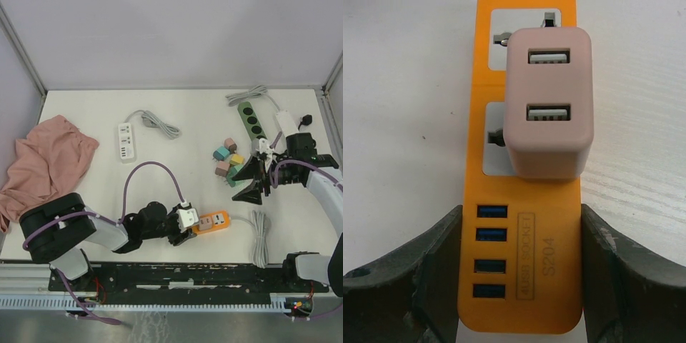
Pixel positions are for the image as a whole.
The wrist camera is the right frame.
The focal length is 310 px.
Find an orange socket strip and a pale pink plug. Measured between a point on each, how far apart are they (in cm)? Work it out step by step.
Orange socket strip: at (522, 271), depth ≈ 12.0 cm
Pale pink plug: at (548, 100), depth ≈ 8.7 cm
Offset in the image plane ≈ 6.0 cm
Depth offset = 12.0 - 8.7 = 3.3 cm
Total distance = √(offset in the image plane² + depth offset²) = √(6.0² + 3.3²) = 6.8 cm
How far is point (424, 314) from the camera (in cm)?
7.8
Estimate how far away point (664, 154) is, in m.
0.159
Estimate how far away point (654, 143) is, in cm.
16.0
